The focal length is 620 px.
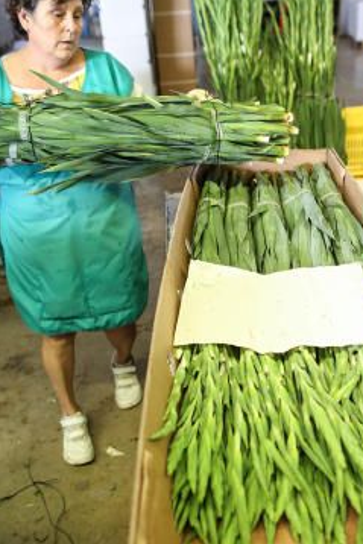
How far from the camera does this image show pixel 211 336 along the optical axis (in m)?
1.27

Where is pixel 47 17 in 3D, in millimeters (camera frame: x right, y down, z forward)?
(-373, -713, 1715)

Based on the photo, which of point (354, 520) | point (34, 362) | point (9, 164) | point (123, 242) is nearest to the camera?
point (354, 520)

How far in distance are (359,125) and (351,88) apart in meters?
4.36

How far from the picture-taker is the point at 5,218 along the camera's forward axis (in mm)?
2001

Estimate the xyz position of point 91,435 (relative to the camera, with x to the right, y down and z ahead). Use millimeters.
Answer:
(-357, 653, 2510)

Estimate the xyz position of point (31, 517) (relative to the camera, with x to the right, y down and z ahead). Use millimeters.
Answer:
(-515, 842, 2169)

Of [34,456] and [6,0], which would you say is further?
[34,456]

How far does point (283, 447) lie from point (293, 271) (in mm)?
479

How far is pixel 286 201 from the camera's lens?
1.76 m

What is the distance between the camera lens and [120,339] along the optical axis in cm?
243

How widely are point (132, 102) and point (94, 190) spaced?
0.40 metres

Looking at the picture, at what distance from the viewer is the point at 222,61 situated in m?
2.45

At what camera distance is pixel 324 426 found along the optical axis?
1091mm

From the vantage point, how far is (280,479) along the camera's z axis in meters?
1.06

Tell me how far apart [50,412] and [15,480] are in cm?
38

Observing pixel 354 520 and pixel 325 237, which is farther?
pixel 325 237

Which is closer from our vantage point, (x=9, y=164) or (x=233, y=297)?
(x=233, y=297)

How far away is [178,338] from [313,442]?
352 mm

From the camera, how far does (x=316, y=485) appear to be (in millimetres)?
1054

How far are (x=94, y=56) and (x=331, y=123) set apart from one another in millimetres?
1071

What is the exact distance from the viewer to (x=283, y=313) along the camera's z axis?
1329 mm

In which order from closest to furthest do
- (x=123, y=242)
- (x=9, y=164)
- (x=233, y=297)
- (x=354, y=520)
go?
(x=354, y=520) < (x=233, y=297) < (x=9, y=164) < (x=123, y=242)
